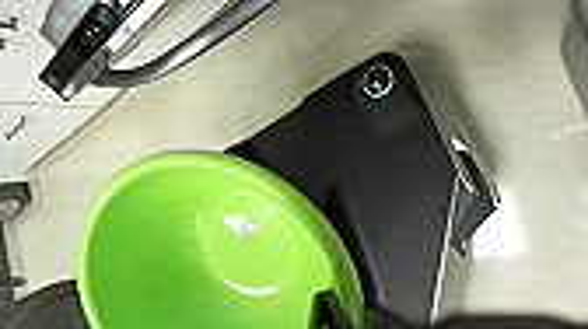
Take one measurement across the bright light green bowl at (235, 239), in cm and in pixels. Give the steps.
Actual size ≈ 12.6 cm
Edge pixels: (78, 239), (341, 239)
Size in pixels = 341 − 78 = 263 px
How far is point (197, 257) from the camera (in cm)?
17.8
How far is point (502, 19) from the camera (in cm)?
67.7
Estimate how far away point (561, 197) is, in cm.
63.6
